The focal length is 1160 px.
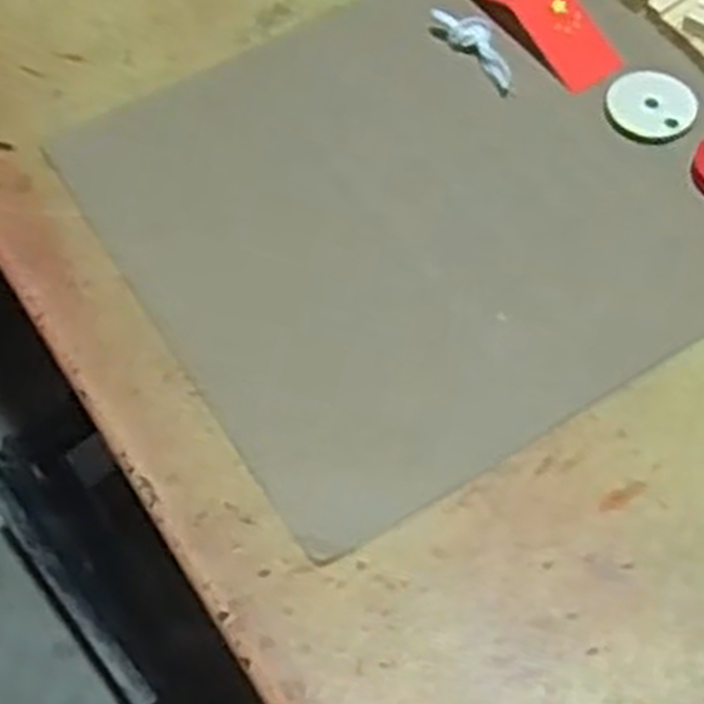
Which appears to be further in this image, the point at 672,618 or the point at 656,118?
the point at 656,118

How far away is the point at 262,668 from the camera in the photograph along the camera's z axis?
0.35m

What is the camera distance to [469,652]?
0.35 metres

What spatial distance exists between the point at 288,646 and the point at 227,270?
14.5 centimetres

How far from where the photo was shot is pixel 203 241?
0.44 meters

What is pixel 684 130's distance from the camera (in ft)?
1.46

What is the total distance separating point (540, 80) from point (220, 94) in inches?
5.06

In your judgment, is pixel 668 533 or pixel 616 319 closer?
pixel 668 533

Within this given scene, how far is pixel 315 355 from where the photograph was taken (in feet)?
1.34

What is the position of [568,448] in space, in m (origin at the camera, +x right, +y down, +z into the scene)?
(0.072, 0.032, 0.380)

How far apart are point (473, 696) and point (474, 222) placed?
0.18 metres

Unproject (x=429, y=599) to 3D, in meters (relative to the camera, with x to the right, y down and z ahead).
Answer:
(0.024, 0.076, 0.356)

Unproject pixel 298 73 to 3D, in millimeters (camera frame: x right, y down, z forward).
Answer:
(-21, -113, 477)

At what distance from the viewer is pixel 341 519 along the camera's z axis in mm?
372

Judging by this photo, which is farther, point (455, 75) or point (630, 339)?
point (455, 75)

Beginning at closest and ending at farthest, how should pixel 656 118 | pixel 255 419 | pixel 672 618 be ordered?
pixel 672 618 < pixel 255 419 < pixel 656 118

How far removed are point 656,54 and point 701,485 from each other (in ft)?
0.62

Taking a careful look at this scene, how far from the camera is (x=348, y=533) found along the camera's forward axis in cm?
36.9

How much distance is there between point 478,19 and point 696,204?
0.12 meters

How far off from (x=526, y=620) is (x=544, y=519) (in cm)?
3.4

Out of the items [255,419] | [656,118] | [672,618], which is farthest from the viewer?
[656,118]

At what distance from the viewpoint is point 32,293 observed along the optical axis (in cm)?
42.8

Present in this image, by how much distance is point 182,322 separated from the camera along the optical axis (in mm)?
417
